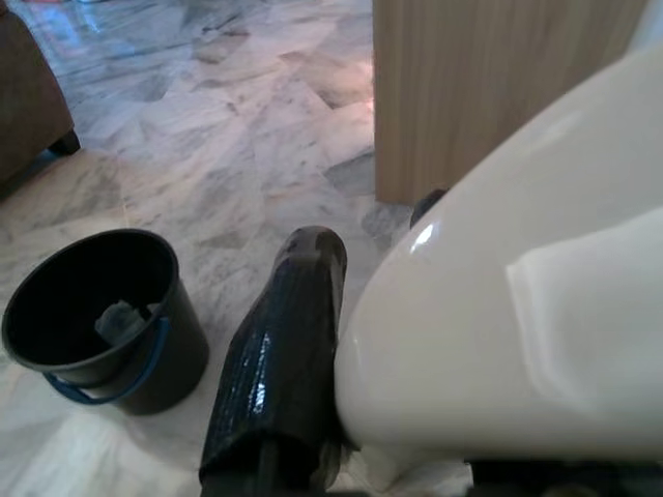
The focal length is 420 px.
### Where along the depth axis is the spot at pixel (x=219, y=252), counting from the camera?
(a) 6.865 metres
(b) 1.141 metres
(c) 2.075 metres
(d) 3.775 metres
(b) 1.141 metres

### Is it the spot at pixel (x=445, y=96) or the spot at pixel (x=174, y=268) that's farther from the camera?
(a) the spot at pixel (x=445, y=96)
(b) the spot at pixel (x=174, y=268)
(a) the spot at pixel (x=445, y=96)

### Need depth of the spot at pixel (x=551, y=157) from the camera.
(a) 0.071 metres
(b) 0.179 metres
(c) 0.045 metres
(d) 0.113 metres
(a) 0.071 metres

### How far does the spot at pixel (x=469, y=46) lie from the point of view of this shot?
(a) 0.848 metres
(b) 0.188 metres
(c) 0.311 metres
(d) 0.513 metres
(a) 0.848 metres

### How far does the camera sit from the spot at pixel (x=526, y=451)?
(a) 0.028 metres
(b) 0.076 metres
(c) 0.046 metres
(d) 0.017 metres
(b) 0.076 metres

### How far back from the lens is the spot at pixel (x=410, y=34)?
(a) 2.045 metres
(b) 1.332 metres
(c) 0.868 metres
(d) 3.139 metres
(c) 0.868 metres

